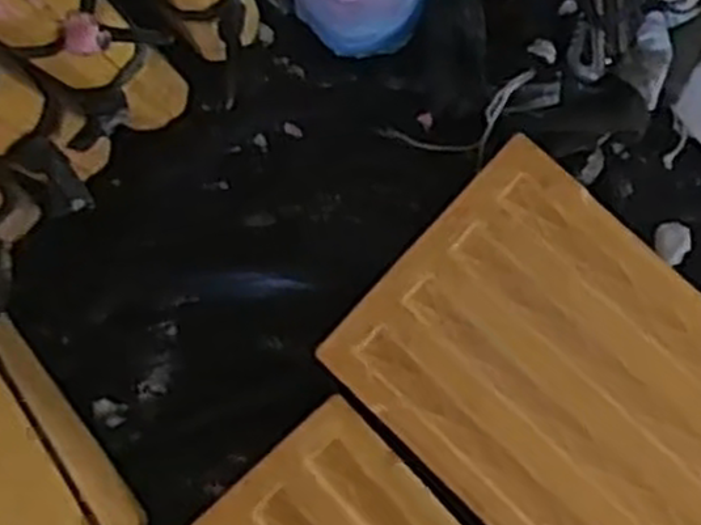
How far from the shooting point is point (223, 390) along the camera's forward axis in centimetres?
53.9

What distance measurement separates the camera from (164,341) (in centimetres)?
54.2

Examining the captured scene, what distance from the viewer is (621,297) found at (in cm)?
50.4

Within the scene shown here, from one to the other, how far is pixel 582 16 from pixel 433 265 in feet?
0.514

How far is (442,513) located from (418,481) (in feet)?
0.065

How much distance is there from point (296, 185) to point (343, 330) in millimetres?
90

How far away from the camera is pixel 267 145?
22.24 inches

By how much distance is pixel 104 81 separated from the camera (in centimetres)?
48.3

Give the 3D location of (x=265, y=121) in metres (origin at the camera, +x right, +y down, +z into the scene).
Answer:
(-0.047, -0.081, 0.567)

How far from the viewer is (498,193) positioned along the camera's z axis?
518 millimetres

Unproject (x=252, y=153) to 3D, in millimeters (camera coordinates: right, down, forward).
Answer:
(-54, -62, 565)

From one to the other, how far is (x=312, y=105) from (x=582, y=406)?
22.2cm

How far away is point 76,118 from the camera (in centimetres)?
51.4

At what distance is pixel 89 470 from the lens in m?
0.508

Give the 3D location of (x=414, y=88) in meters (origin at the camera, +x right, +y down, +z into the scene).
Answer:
(0.037, -0.099, 0.558)

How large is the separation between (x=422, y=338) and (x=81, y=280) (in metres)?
0.189

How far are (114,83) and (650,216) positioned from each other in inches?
11.46

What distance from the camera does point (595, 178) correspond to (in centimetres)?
52.2
